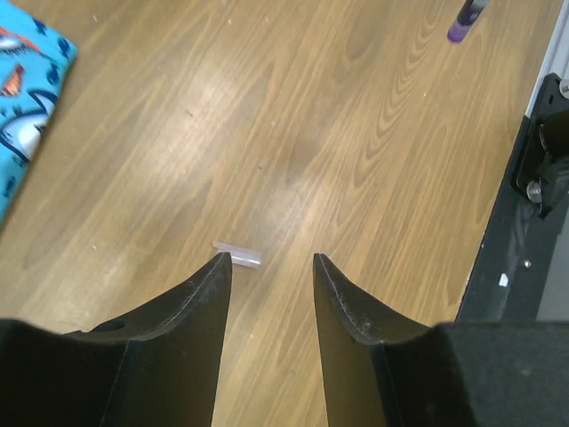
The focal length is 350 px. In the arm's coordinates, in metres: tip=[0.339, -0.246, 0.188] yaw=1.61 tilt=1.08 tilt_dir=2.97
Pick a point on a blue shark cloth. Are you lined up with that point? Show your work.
Blue shark cloth: at (36, 55)
Spot straight below the gripper: (211, 269)
Offset right in the picture ≈ -0.132 m
Offset up in the picture ≈ 0.147 m
Picture right, in the arm's axes = (cos(yaw), sin(yaw)) = (cos(1.61), sin(1.61)) = (-0.039, 0.999)
Picture up, in the arm's axes = (-sin(yaw), cos(yaw)) = (-0.999, -0.039)
Move = offset right × picture right + offset up × picture up = -0.132 × (-0.039, 0.999) + 0.147 × (-0.999, -0.039) = (-0.142, -0.138) m
New position = tip + move = (0.339, -0.246) + (-0.142, -0.138) = (0.197, -0.384) m
Distance to move = √((-0.142)² + (-0.138)²) = 0.198 m
Lined up (within 0.02 m)? 0.198 ≥ 0.02, so no
